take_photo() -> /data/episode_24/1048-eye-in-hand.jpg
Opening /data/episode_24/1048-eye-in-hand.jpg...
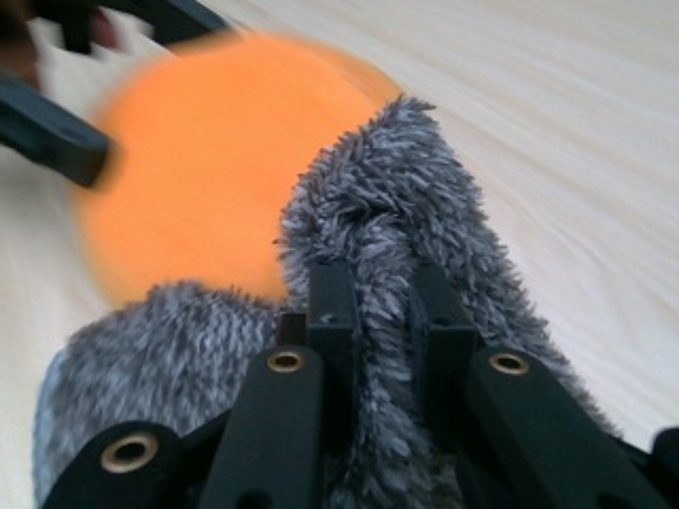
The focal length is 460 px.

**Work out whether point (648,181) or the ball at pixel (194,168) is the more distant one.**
Point (648,181)

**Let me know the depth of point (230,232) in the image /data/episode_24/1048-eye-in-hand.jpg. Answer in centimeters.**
11.8 cm

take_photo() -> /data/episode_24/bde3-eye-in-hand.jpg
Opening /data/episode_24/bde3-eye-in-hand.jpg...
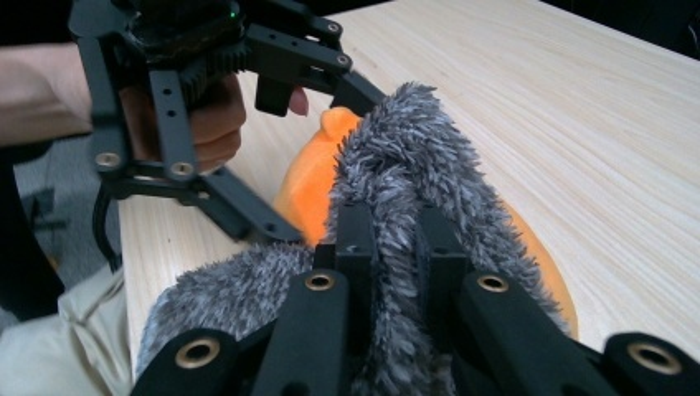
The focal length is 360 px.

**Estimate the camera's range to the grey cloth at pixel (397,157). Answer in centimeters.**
11.1 cm

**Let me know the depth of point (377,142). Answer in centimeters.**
11.3 cm

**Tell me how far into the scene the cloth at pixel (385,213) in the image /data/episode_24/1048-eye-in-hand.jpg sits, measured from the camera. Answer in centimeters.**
10.8 cm

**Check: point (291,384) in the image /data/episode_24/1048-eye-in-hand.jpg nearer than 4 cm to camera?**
Nope

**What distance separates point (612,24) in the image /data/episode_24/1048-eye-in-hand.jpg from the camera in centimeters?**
30.3 cm

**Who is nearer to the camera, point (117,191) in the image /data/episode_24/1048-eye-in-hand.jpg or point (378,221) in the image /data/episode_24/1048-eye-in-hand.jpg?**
Point (378,221) in the image /data/episode_24/1048-eye-in-hand.jpg

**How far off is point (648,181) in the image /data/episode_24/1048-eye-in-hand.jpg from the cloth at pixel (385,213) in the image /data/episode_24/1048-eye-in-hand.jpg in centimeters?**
17.0 cm

